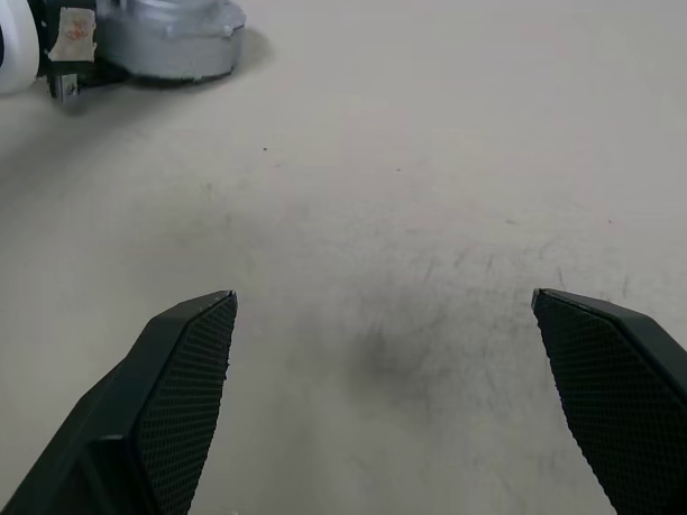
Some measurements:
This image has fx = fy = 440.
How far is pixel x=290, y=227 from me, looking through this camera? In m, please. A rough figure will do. Pixel x=290, y=227 sits about 0.18 m away.
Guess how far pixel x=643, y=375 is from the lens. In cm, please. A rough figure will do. The depth is 7 cm.
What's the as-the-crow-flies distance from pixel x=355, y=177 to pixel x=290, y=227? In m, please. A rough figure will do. I'd say 0.04 m.
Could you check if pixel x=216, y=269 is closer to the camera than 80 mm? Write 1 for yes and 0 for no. 0
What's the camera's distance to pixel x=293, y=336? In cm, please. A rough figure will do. 15 cm from the camera.
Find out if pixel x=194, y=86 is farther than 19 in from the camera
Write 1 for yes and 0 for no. 0
